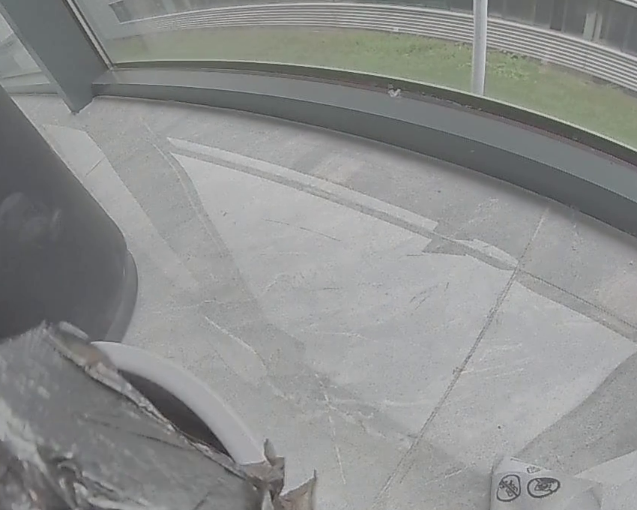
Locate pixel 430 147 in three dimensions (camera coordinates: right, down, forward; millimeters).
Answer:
(144, -142, 500)

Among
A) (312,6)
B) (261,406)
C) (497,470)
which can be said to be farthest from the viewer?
(312,6)

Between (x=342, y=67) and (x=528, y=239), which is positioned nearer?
(x=528, y=239)

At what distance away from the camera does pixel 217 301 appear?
0.444m

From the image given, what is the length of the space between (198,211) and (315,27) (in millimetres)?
325

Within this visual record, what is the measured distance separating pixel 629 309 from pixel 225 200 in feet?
1.675

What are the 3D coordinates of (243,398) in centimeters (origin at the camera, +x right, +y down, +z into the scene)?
(-7.5, 14.1, 36.2)

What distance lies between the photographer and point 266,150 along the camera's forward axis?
1.971 ft

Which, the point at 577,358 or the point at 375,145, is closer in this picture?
the point at 577,358

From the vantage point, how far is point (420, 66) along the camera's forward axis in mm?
512

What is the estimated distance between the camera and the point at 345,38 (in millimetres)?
549

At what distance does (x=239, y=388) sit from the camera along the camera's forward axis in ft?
1.216

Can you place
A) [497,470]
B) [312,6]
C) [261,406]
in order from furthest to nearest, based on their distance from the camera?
[312,6]
[261,406]
[497,470]

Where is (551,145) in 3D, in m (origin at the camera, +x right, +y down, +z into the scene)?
(0.271, -0.137, 0.423)

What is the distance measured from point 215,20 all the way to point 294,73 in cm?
18.7

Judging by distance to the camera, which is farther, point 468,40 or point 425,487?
point 468,40

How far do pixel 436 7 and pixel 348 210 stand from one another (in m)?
0.272

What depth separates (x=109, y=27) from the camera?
84.4 centimetres

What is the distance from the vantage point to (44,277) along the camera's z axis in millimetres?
322

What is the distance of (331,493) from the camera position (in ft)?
0.945

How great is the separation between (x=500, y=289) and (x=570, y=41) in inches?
11.07

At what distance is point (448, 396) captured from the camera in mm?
319

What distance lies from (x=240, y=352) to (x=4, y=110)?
1.103 feet
